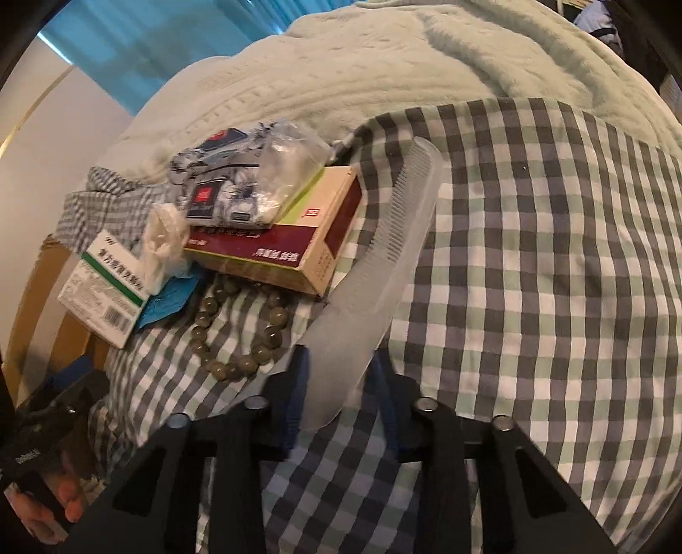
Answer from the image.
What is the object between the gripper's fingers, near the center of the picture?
It is a translucent comb.

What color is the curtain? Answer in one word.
Blue

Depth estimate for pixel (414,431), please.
2.7 in

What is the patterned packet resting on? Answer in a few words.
On a cardboard box

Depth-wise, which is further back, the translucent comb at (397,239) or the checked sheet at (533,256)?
the translucent comb

